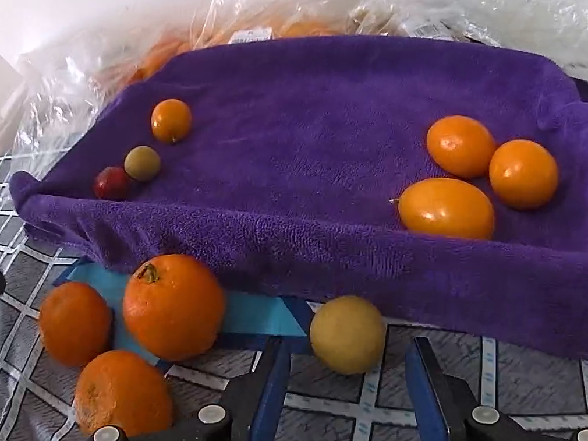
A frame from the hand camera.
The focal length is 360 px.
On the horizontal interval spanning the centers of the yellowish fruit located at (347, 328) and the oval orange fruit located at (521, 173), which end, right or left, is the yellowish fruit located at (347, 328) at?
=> left
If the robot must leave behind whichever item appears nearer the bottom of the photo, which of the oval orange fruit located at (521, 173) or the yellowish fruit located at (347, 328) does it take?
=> the oval orange fruit
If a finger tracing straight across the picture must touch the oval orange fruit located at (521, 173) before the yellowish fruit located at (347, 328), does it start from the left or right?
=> right
